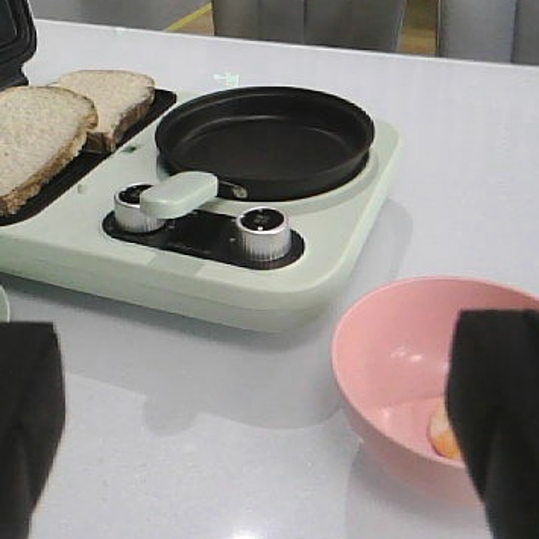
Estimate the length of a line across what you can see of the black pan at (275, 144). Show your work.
True size ≈ 15.6 cm
Opposite edges: (157, 143), (371, 143)
Size in pixels = 371 - 157 = 214 px
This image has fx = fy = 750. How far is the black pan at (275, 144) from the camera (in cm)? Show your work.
Depth = focal length · true size / size in pixels = 750 · 15.6 / 214 = 54.7 cm
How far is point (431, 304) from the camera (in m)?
0.412
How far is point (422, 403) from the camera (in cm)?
40.3
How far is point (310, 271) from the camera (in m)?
0.428
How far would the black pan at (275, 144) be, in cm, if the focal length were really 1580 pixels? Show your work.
Depth = focal length · true size / size in pixels = 1580 · 15.6 / 214 = 115.2 cm
